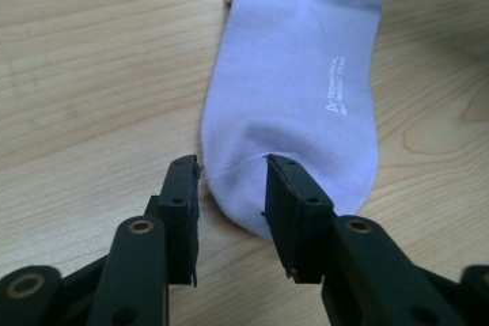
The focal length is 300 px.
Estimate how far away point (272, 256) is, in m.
0.12
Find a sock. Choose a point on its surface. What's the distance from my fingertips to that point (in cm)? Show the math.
Where the fingertips would meet: at (227, 182), depth ~ 11.4 cm
Sock: at (302, 87), depth ~ 14.7 cm
Ahead = object depth - fingertip depth = 14.7 - 11.4 = 3.3 cm
Right of the fingertips ~ 4.0 cm
Down from the fingertips ~ -4.5 cm
Straight-line distance = sqrt(ahead**2 + right**2 + down**2) = sqrt(3.3**2 + 4.0**2 + (-4.5)**2) = 6.9 cm
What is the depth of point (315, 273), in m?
0.08
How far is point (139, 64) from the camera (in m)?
0.15
